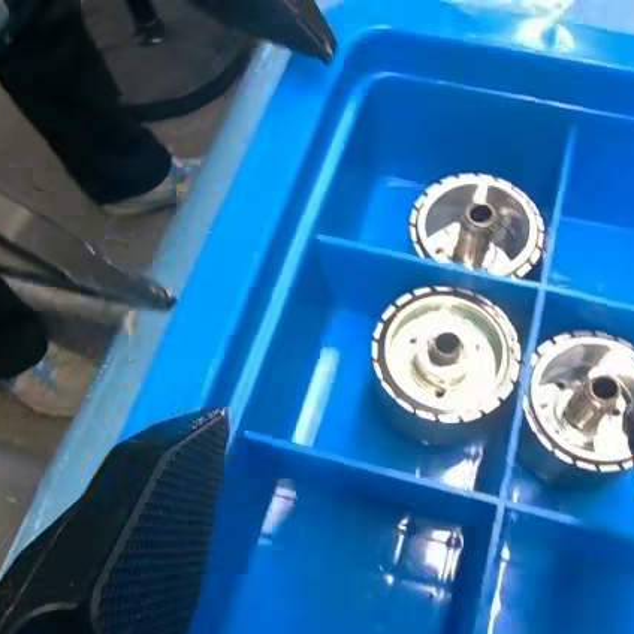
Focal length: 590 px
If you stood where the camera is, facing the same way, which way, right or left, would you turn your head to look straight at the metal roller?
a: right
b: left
a: right
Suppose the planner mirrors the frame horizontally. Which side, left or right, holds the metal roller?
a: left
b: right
a: left
